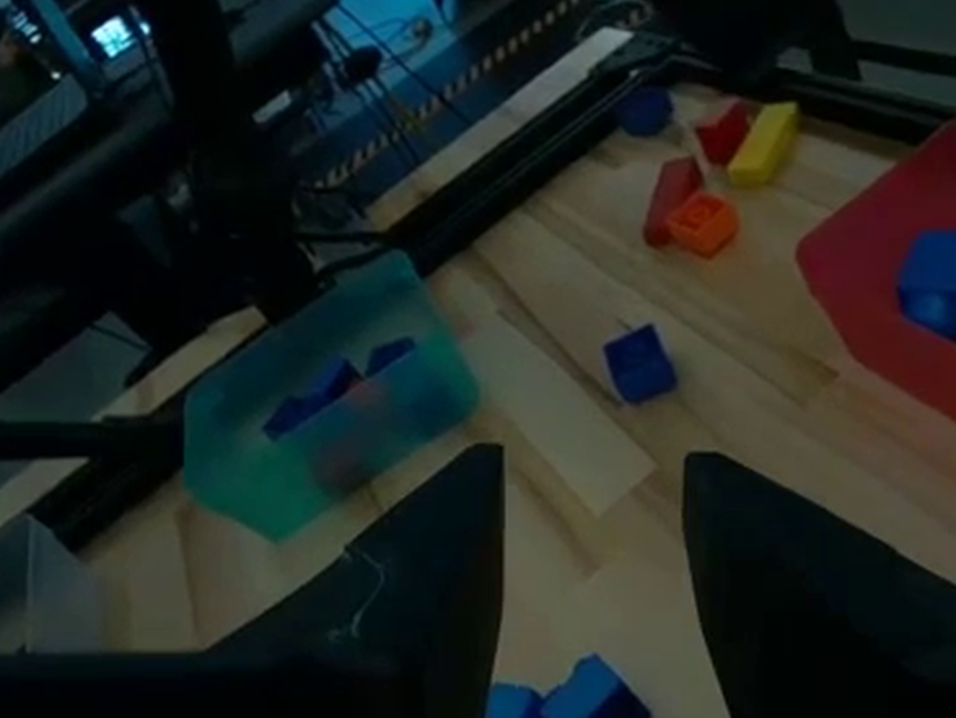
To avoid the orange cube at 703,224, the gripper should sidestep left.
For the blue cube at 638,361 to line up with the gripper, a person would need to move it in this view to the left.
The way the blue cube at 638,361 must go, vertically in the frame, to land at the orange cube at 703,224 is up.
